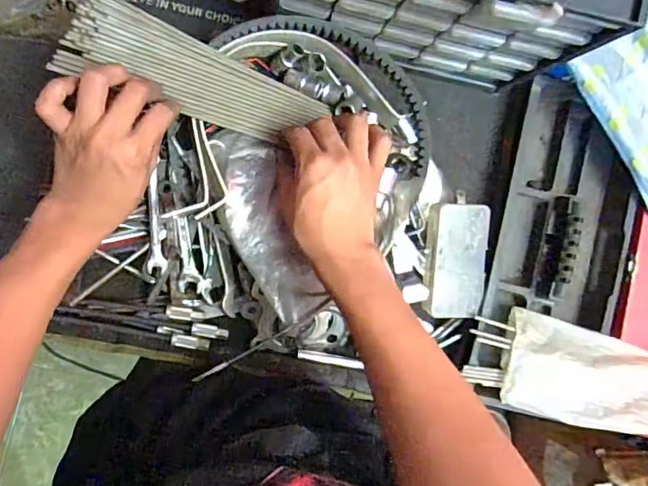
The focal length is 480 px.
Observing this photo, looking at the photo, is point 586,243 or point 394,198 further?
point 586,243

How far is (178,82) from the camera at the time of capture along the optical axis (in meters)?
0.430

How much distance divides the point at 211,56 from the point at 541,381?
48.9 cm

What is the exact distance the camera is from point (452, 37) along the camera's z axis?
0.484 m

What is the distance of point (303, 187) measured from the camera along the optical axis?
406 mm

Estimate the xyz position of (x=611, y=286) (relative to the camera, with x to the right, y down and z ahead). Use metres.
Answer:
(0.337, 0.048, 0.627)

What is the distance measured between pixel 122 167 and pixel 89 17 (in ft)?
0.458

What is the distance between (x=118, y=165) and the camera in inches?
13.67

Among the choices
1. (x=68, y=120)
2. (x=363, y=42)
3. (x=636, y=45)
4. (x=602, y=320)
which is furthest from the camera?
(x=602, y=320)

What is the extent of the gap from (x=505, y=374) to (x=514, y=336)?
0.144ft

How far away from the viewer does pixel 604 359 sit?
1.949ft

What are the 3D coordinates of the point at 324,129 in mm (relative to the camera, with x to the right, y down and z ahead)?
(-1, -103, 427)

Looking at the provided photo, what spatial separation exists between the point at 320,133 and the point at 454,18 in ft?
0.556

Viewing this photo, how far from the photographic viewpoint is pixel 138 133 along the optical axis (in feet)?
1.158

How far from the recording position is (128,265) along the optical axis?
1.607 ft

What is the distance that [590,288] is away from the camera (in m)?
0.635

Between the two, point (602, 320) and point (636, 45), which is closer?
point (636, 45)

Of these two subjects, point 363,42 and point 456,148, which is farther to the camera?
point 456,148

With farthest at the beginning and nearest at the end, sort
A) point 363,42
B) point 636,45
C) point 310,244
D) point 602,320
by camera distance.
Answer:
point 602,320, point 636,45, point 363,42, point 310,244

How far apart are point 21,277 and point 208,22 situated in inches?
13.73

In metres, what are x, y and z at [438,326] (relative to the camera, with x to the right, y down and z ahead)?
(0.131, 0.096, 0.599)

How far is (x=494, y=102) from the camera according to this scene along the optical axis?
1.982ft

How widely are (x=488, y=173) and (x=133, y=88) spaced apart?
0.430 meters
